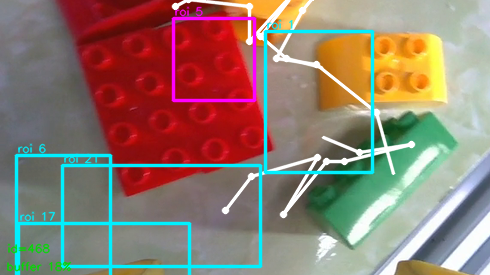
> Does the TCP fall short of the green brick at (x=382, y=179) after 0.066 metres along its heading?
no
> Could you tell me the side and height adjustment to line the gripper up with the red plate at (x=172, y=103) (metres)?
left: 0.043 metres / up: 0.023 metres
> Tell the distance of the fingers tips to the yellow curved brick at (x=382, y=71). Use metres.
0.097 metres
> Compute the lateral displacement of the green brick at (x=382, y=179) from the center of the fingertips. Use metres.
right: 0.041 metres
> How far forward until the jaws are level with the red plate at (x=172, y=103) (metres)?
0.058 metres
